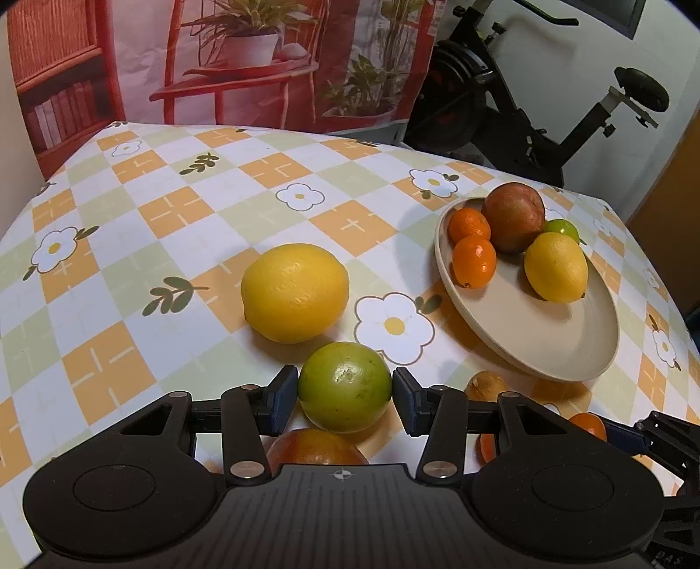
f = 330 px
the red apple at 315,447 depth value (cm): 11.3
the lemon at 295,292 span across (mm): 58
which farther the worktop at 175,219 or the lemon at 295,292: worktop
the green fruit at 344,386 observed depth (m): 0.133
